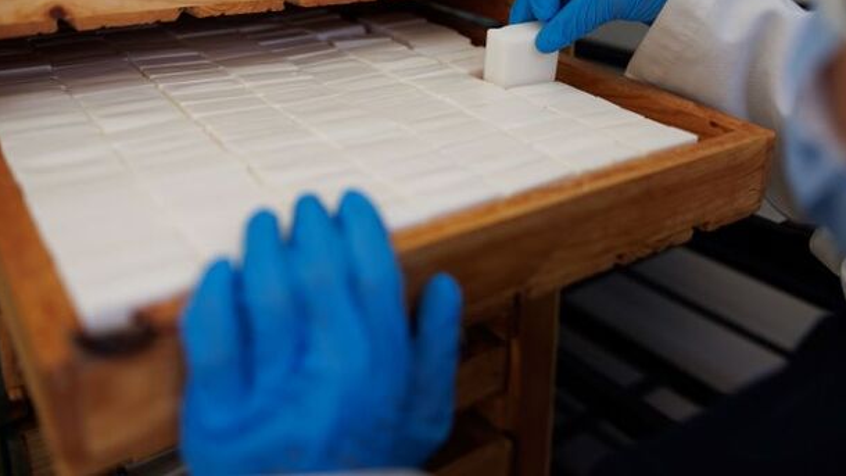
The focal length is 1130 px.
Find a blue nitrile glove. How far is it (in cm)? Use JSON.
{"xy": [318, 351], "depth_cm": 47.4}
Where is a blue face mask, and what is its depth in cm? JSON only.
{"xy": [832, 164], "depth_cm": 48.9}
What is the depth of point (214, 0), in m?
0.63
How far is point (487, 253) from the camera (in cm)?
52.1
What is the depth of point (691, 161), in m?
0.58
